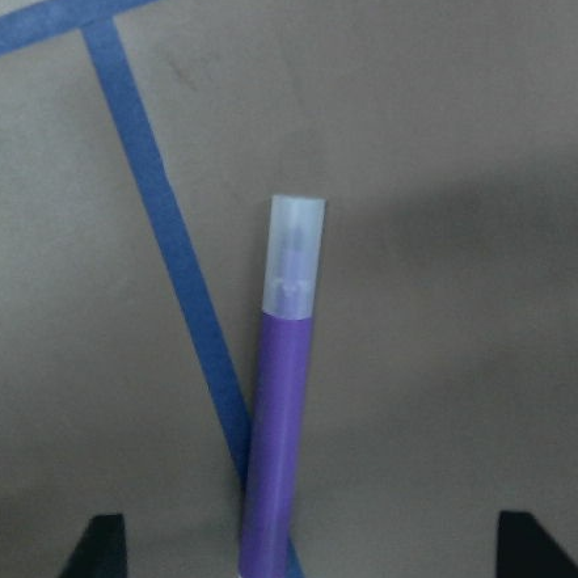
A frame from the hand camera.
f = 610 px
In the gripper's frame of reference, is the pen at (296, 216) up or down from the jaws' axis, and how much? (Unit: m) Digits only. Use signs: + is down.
-0.080
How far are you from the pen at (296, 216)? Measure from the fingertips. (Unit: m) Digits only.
0.084
